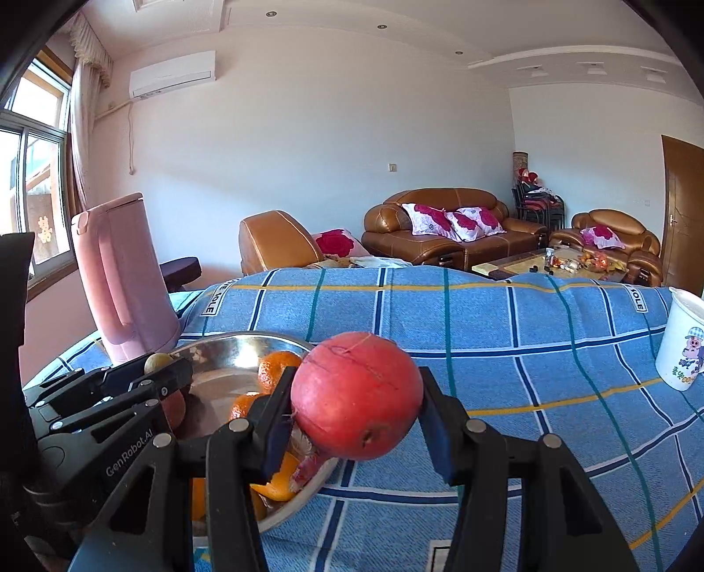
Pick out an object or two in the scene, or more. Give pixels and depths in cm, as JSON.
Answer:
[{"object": "large red pomegranate", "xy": [356, 396], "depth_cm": 8.0}]

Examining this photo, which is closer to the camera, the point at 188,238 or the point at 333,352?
the point at 333,352

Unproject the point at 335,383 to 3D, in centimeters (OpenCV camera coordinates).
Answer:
(-0.6, 2.6, 8.3)

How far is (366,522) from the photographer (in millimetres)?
124

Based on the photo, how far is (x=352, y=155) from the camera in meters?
2.375

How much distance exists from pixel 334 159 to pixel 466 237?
143.2cm

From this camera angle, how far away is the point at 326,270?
0.355 m

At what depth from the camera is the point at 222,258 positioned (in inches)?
85.58

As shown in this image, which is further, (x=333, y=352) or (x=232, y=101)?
(x=232, y=101)

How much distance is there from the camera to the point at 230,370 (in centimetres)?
27.1

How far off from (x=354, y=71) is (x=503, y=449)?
313.0 cm

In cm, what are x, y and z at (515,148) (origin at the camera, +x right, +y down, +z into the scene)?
(266.5, -256.1, 335.4)

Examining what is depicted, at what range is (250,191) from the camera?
2091 millimetres

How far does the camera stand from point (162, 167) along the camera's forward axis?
5.379ft

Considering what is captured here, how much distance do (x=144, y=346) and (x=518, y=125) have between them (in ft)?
16.511

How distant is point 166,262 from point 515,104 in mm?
5297

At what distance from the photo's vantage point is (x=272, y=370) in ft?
0.720

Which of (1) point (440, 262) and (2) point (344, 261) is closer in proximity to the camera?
(2) point (344, 261)
